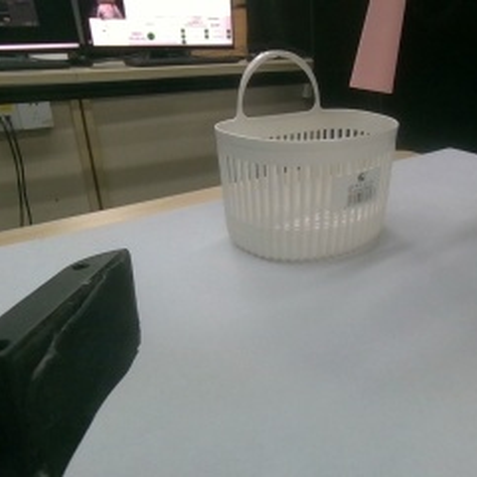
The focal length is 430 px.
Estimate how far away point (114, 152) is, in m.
1.446
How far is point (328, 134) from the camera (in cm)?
43.1
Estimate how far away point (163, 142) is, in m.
1.525
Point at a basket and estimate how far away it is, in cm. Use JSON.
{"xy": [305, 161], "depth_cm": 30.8}
